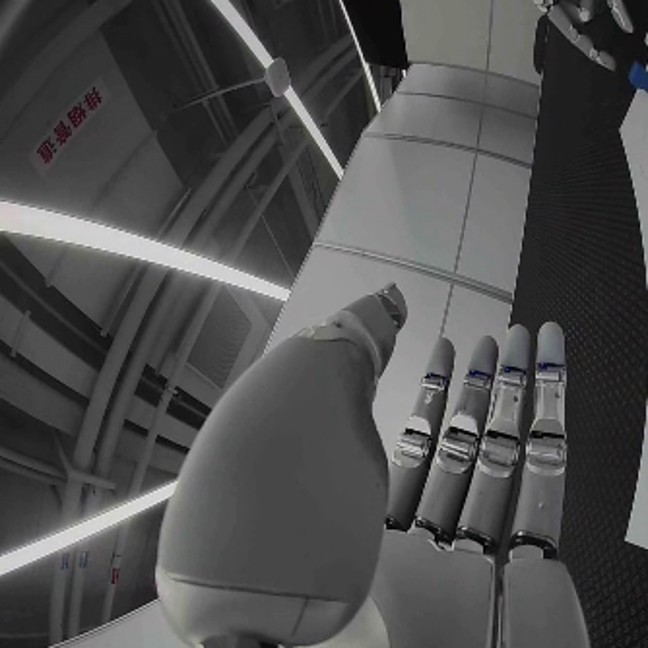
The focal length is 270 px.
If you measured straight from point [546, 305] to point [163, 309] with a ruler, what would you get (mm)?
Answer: about 2282 mm
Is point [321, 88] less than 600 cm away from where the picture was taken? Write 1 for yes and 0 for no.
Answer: 1
